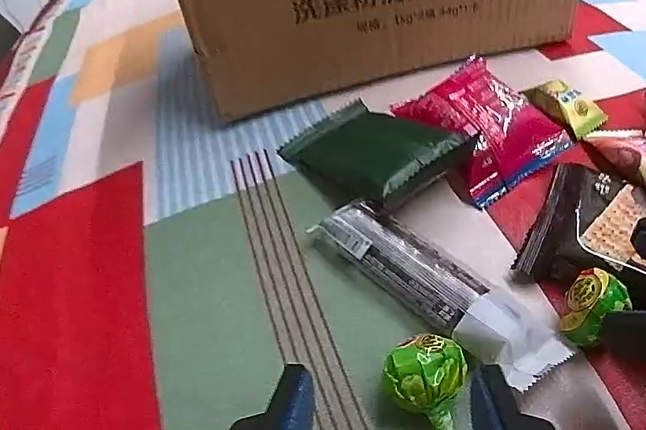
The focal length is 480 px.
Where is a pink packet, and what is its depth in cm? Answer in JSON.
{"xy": [488, 122], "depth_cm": 20.1}
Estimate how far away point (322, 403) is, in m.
0.156
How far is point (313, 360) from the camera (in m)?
0.166
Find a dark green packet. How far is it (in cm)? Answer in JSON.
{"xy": [378, 157], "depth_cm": 19.8}
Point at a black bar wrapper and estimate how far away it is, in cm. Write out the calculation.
Position in the image: (398, 263)
Endpoints: (423, 319), (462, 266)
Span in the image = √((462 - 423)² + (319 - 266)²) = 66 px
True span ≈ 2.3 cm
Depth = focal length · true span / span in the image = 480 · 2.3 / 66 = 16.7 cm
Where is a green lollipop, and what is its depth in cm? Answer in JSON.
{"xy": [425, 369], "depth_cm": 13.7}
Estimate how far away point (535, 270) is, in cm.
17.6
